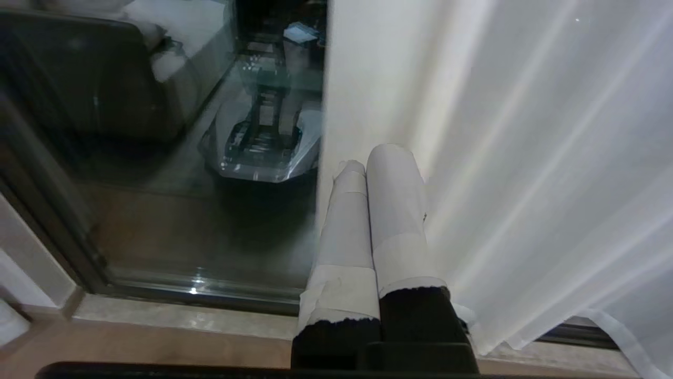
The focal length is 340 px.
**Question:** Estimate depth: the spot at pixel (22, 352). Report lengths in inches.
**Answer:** 41

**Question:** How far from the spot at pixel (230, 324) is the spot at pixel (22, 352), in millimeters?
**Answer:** 638

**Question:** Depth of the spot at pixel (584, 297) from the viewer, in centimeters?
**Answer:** 85

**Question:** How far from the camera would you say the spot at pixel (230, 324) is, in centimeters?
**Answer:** 115

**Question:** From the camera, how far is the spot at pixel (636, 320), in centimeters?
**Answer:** 114

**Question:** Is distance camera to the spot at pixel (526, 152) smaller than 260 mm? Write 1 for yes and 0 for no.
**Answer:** 0

